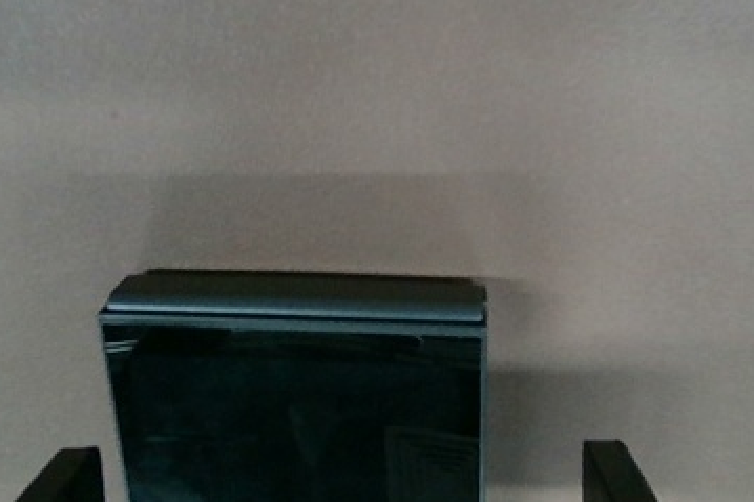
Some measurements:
Relative to where the gripper currently aims, the phone at [301, 412] lies 0.007 m left and 0.016 m up.
